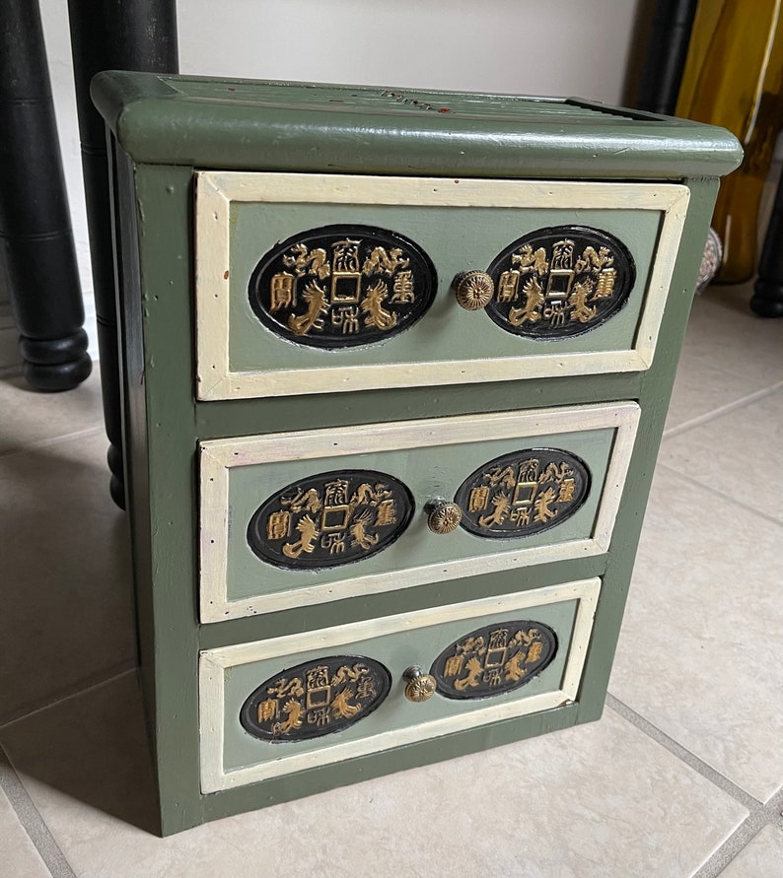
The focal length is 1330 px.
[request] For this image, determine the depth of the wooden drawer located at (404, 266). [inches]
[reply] Roughly 32.1 inches
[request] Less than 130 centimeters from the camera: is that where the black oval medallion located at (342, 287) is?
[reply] Yes
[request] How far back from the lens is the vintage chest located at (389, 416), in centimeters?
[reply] Roughly 87.1 centimeters
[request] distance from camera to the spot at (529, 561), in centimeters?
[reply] Roughly 97.9 centimeters
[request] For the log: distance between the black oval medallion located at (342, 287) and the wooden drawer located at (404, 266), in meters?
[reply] Roughly 0.041 meters
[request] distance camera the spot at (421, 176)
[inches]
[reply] Roughly 31.5 inches
